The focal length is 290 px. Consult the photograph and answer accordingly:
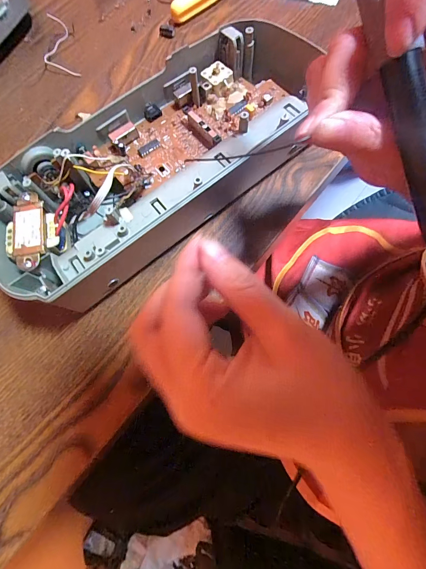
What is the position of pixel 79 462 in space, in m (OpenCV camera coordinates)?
(-0.088, 0.115, 0.198)

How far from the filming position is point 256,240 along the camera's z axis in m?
0.241

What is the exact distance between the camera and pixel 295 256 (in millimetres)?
421

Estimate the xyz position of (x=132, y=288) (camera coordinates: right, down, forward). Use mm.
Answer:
(-64, 2, 231)

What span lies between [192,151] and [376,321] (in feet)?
0.890

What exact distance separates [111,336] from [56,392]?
2.09 inches

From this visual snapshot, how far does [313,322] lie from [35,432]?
1.031 feet

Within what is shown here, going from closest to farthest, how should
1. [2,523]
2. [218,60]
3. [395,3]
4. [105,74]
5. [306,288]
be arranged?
1. [395,3]
2. [2,523]
3. [218,60]
4. [105,74]
5. [306,288]

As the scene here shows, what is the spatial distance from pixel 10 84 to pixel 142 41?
0.504 ft

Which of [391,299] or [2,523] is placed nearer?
[2,523]

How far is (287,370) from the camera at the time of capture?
0.115m

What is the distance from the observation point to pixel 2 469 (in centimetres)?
19.8

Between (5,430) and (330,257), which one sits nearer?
(5,430)

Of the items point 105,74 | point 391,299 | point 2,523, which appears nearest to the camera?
point 2,523

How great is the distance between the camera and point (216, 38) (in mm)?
236

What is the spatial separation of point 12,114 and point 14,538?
356 mm

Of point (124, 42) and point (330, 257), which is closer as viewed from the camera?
point (124, 42)

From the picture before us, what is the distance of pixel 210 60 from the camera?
0.249 meters

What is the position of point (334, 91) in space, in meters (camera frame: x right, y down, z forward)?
(0.053, -0.085, 0.126)

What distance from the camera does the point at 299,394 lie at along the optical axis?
0.374ft

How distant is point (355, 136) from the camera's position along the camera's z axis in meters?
0.128

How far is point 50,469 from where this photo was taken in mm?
197

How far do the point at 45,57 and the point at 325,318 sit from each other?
45.0cm
